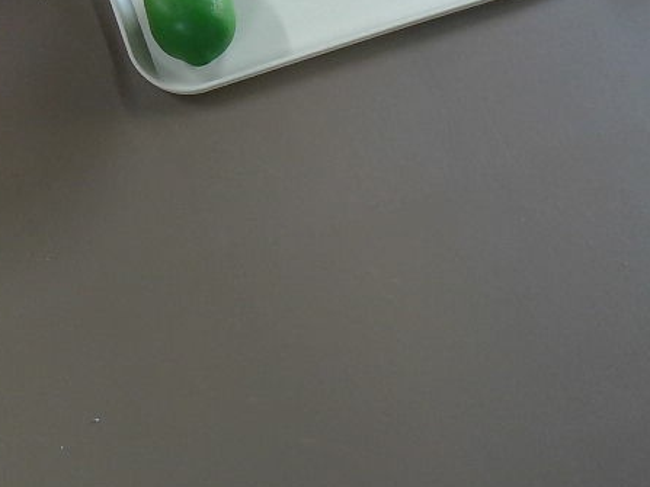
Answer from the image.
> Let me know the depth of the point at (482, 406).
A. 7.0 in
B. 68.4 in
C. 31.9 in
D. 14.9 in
D.
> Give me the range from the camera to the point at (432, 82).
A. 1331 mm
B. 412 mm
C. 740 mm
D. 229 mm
B.
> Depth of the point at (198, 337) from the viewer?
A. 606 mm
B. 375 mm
B.
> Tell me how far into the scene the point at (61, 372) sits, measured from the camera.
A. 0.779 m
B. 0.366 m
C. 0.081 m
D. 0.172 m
B.
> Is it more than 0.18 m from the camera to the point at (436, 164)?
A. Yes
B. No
A.
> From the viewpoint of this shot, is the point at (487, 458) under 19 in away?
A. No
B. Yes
B.
